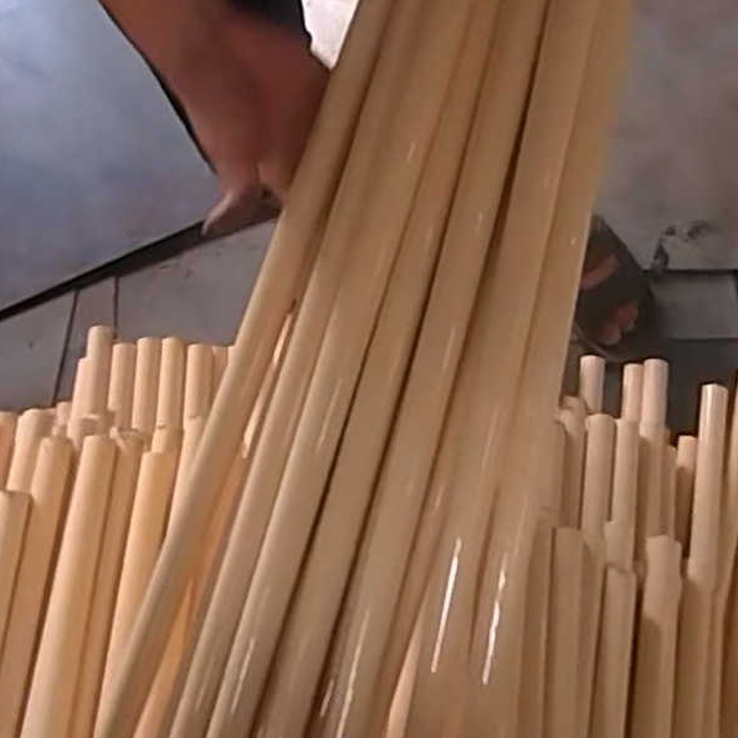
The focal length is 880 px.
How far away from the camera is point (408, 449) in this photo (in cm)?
57.5

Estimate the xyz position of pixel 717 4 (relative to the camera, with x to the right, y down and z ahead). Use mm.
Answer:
(529, -552, 1216)

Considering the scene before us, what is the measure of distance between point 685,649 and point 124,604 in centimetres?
49.3

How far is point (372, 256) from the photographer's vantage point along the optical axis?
0.536 meters

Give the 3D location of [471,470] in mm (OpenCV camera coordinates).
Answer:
(69, 60, 578)

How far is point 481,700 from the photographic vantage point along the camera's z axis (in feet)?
2.141

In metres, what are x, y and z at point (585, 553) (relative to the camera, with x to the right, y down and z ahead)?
(0.194, 0.155, 0.792)

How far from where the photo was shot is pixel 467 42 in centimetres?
48.9

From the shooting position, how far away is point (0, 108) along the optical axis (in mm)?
1176

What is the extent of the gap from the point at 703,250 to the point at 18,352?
2.802 feet

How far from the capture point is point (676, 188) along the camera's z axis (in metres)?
1.090

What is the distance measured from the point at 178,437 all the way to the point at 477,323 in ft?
1.234

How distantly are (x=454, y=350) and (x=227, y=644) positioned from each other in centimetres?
26.0

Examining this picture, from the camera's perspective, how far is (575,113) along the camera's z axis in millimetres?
486

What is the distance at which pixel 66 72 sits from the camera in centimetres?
115.2

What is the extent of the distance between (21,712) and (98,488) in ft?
0.562

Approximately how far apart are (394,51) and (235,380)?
0.238 m

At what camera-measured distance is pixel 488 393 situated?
0.559m
